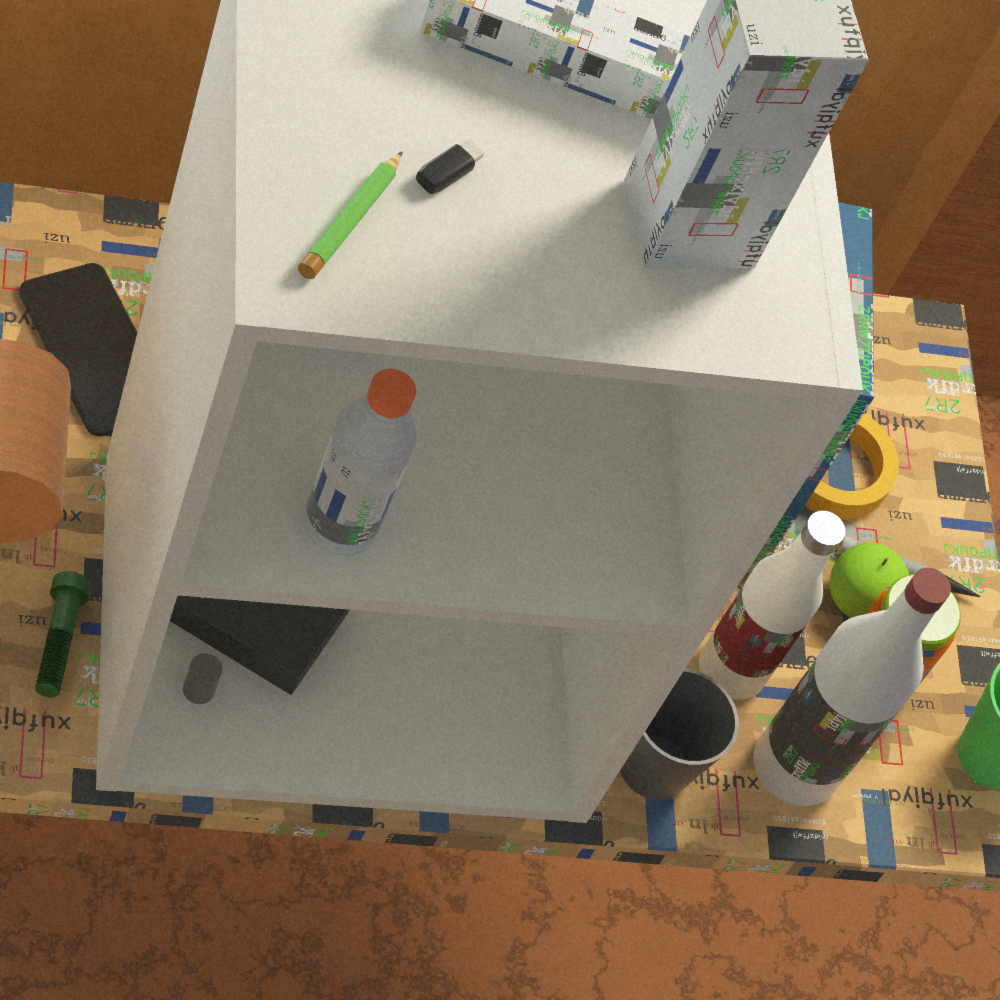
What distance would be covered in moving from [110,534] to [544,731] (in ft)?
1.25

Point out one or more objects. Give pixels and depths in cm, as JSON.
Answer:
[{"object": "bottle", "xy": [848, 695], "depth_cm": 220.3}]

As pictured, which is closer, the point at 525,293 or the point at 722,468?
the point at 525,293

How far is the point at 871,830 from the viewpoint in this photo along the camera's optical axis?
2.35m

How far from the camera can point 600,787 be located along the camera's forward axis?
7.343 ft

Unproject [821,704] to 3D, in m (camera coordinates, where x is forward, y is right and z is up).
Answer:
(2.234, 0.249, -0.159)

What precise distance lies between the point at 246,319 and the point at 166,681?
2.049ft

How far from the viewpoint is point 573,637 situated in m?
2.32

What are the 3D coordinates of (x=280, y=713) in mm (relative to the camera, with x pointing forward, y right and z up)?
(2258, -172, -167)

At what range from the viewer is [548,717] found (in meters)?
2.32

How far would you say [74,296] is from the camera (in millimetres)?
2423

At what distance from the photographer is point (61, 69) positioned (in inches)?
101.39

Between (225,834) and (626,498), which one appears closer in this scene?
(626,498)

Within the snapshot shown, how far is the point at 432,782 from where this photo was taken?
7.414ft

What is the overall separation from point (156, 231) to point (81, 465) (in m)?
0.25

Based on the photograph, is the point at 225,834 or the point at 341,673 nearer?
the point at 341,673

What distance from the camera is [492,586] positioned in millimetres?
2000

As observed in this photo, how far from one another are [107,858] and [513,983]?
0.46m
